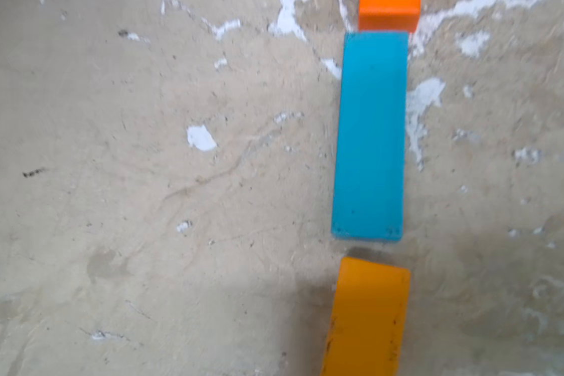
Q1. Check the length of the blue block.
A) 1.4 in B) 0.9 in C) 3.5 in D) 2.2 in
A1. C

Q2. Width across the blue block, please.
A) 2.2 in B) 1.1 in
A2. B

